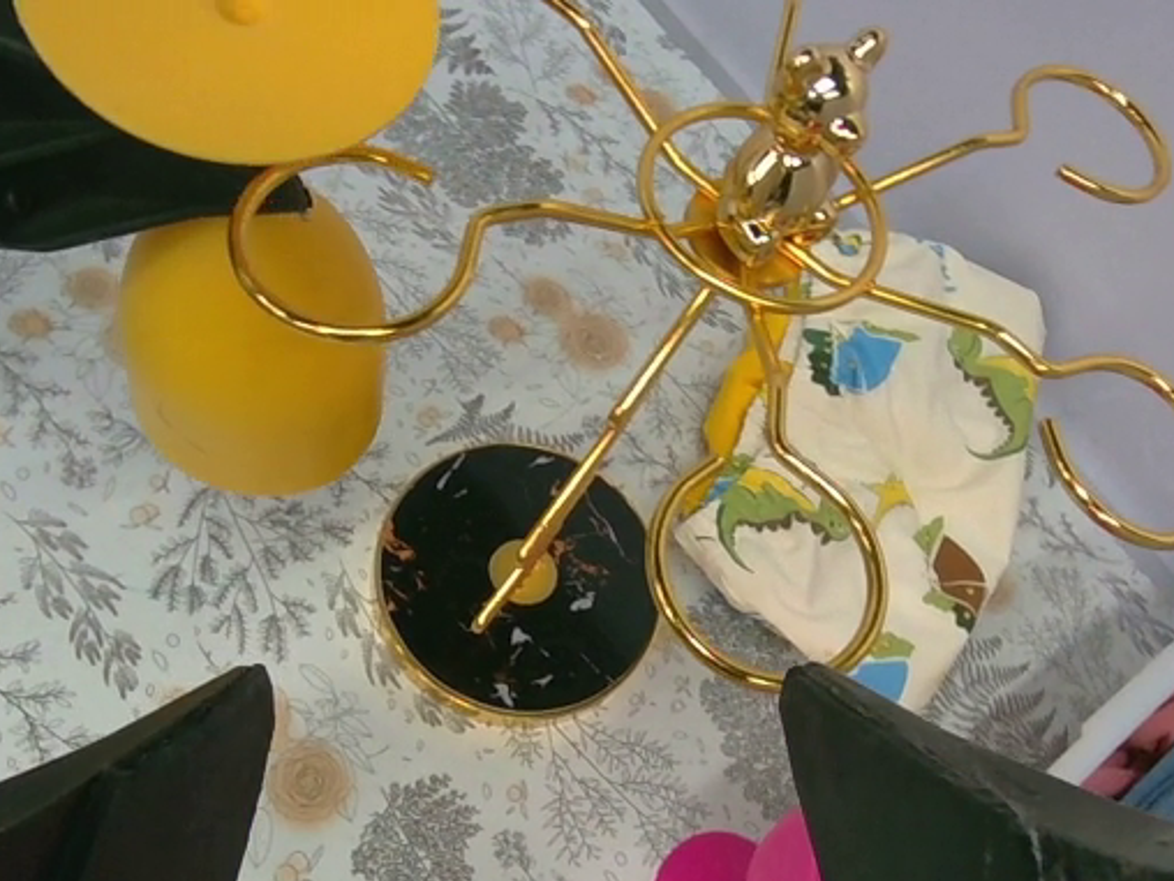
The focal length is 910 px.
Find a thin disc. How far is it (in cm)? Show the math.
Position in the image: (250, 82)
Edges: (61, 82), (421, 82)
Apparent size = 421 − 61 = 360 px
Actual size ≈ 6.3 cm
Distance from the camera = focal length × actual size ÷ apparent size = 910 × 6.3 ÷ 360 = 15.9 cm
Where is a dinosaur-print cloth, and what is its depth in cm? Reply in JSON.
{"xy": [911, 410], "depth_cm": 53.4}
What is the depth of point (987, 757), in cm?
10.1
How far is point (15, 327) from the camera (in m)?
0.478
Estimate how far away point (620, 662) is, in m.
0.466
